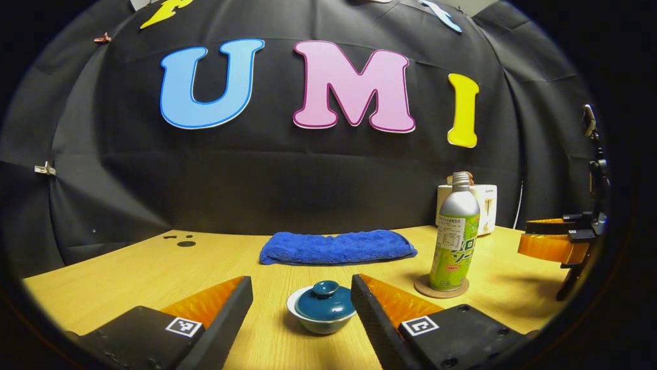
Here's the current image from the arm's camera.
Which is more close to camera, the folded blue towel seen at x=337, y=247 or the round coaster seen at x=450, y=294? the round coaster
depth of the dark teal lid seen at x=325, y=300 roughly 16.9 cm
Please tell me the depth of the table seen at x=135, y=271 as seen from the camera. roughly 22.2 cm
